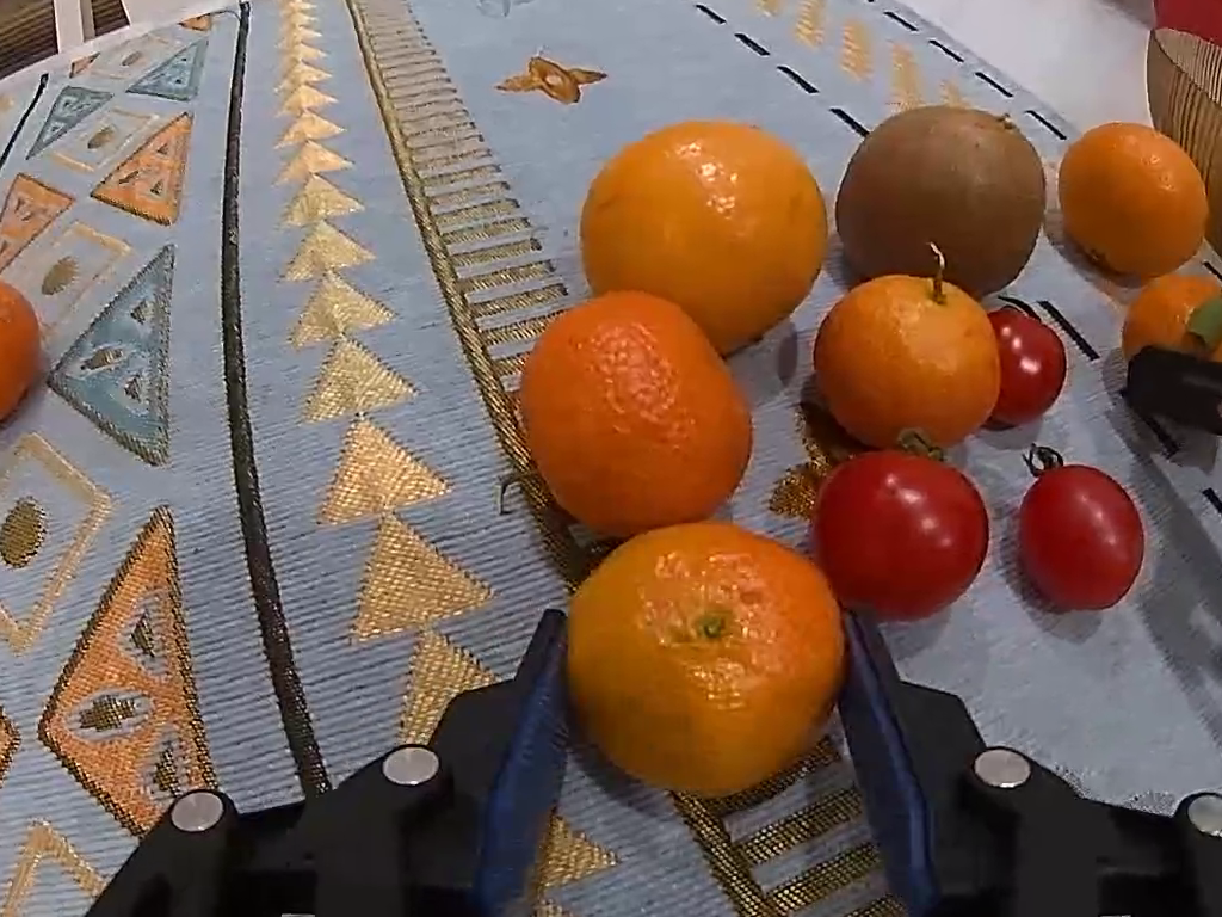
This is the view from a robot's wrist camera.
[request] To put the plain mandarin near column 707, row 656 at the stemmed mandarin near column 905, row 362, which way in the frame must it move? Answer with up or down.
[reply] Up.
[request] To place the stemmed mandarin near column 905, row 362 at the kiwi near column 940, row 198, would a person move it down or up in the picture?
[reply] Up.
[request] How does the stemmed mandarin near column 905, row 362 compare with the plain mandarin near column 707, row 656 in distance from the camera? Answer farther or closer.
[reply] Farther.
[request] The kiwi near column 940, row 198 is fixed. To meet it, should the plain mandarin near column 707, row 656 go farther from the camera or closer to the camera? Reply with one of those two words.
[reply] Farther.
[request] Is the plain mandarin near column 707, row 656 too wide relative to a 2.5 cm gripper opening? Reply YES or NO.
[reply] YES.
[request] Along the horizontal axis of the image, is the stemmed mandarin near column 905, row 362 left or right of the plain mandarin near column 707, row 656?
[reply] Right.
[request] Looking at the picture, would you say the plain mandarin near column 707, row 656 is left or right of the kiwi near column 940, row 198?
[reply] Left.
